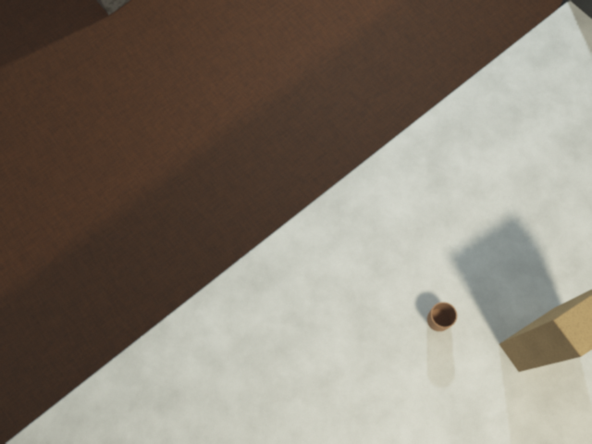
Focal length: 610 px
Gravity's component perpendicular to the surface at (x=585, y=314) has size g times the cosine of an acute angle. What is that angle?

0 degrees.

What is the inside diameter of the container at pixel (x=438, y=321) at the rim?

3cm.

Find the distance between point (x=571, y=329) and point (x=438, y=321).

26cm.

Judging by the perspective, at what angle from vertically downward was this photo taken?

18 degrees.

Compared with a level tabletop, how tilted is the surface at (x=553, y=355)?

90 degrees.

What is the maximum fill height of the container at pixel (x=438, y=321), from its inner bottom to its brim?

4cm.

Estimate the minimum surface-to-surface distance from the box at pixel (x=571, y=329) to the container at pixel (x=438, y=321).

7cm.

